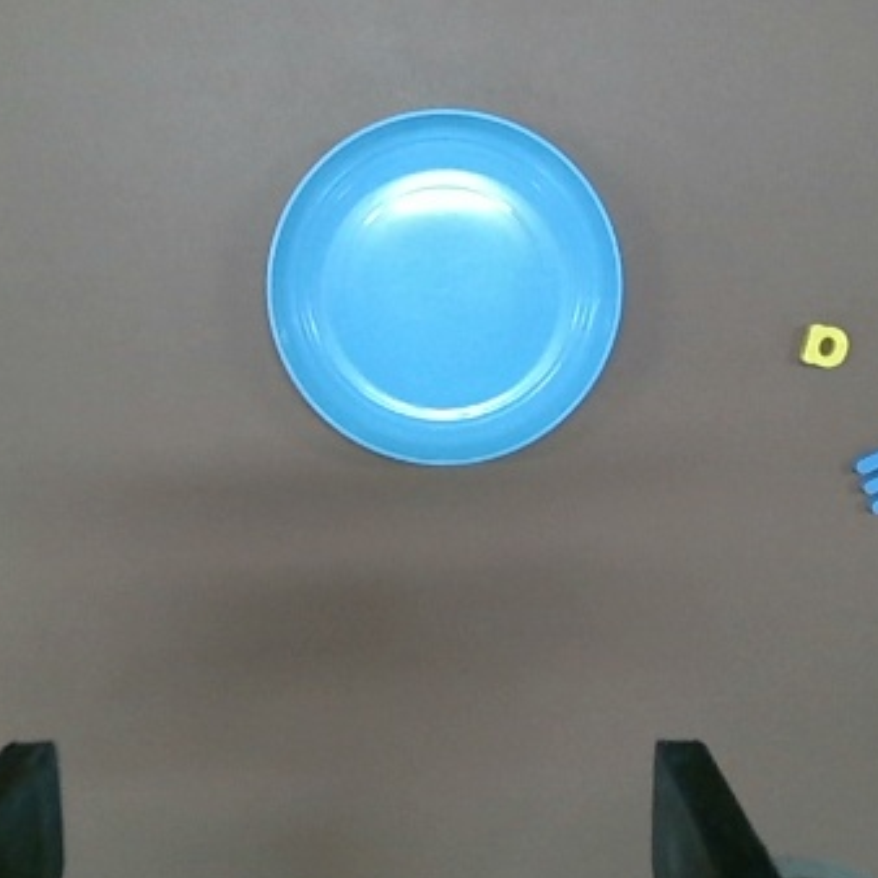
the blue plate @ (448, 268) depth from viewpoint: 57.5 cm.
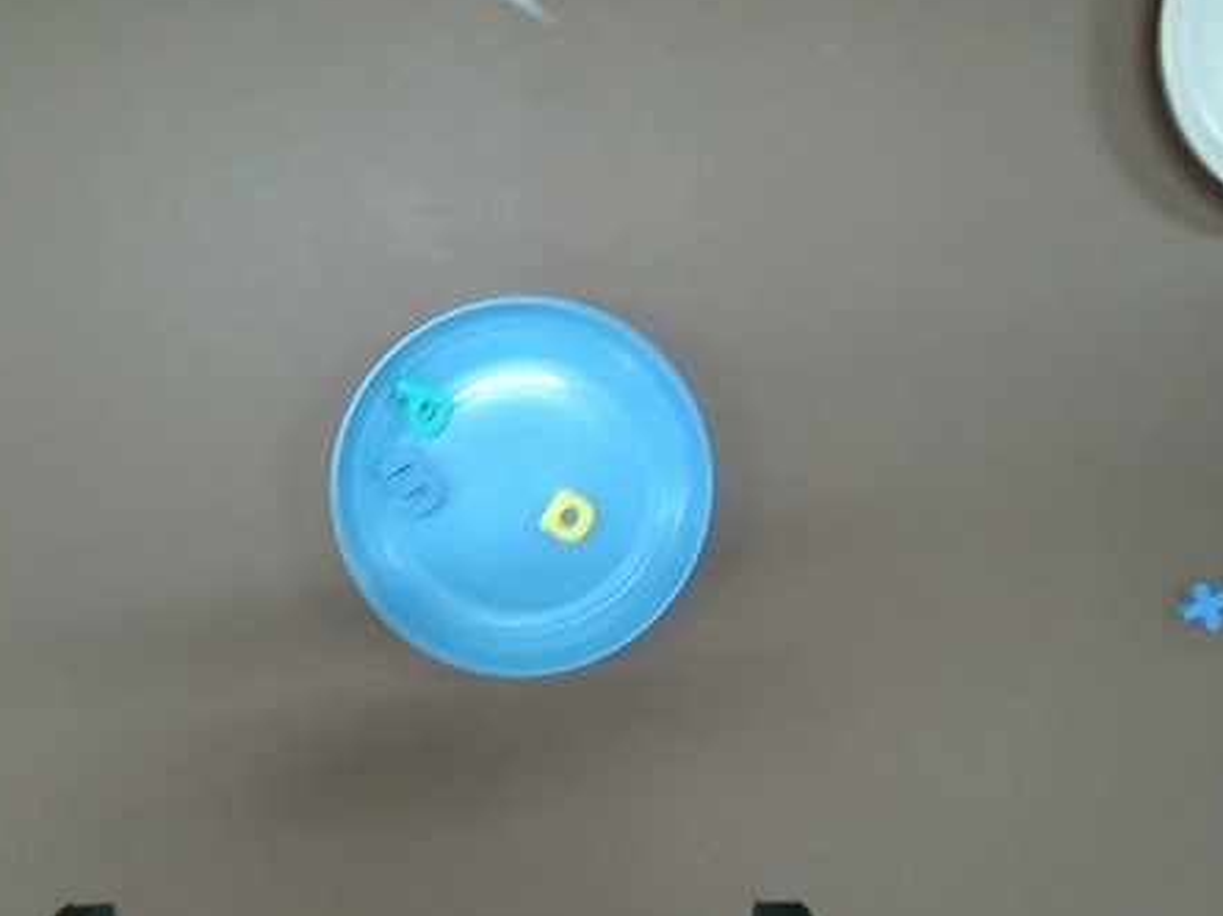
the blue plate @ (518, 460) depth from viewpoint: 57.1 cm.
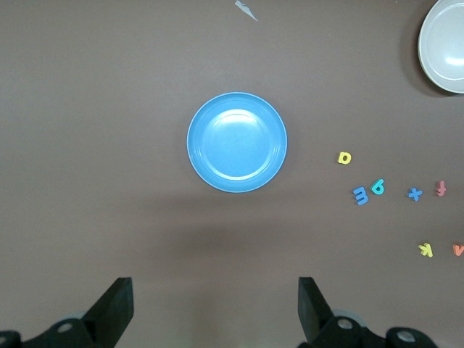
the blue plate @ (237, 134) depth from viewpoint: 56.8 cm.
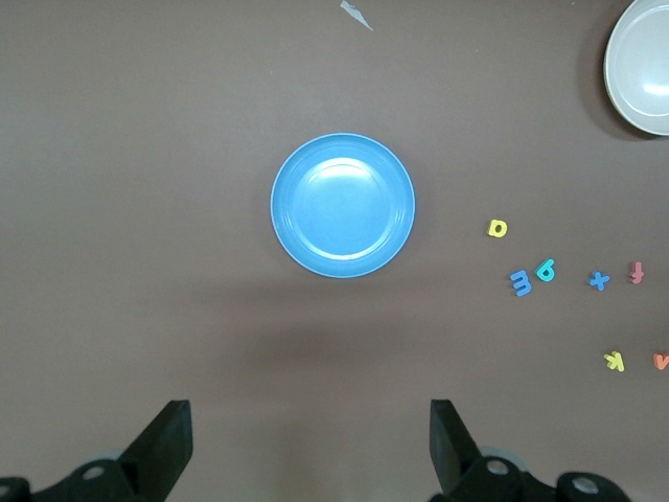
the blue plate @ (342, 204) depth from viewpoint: 57.0 cm.
